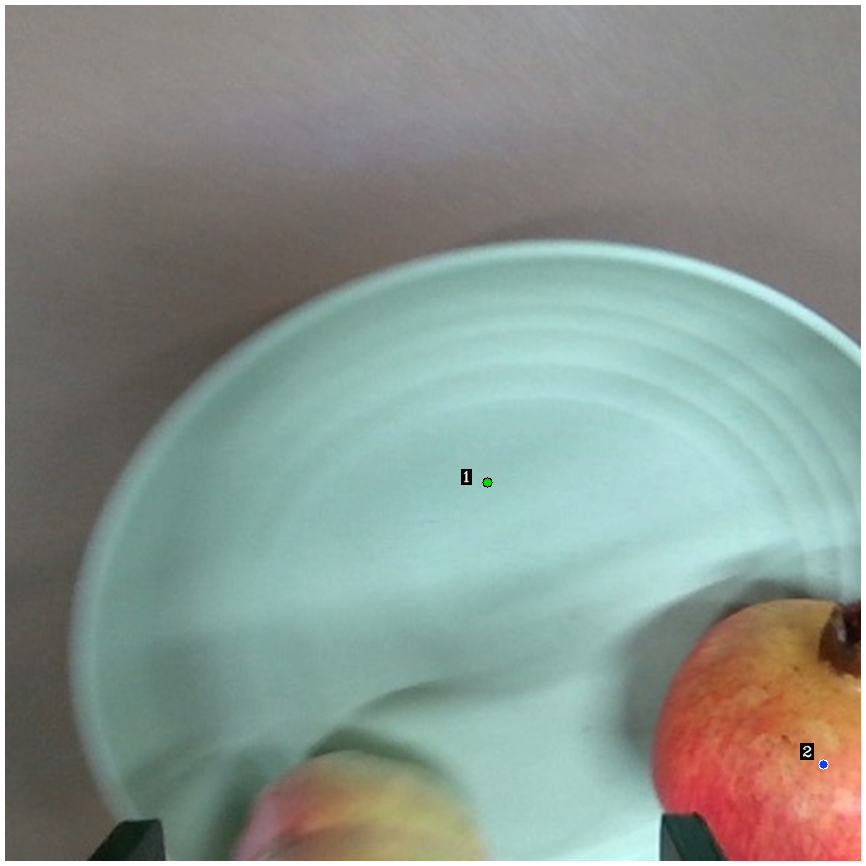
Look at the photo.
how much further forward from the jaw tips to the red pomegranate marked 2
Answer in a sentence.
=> In the pointing direction, the distance still to close between the jaws and the red pomegranate marked 2 is 12 millimetres.
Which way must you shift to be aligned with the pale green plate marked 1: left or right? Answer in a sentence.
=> Horizontally, the pale green plate marked 1 is offset from the gripper to the right.
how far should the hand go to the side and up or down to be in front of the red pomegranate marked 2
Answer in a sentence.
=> Depth aside, aligning with the red pomegranate marked 2 needs a move of 85 millimetres right and 9 millimetres up.
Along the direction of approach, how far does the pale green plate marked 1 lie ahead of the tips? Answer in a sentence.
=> The along-axis distance from the fingertips to the pale green plate marked 1 works out to 56 millimetres.
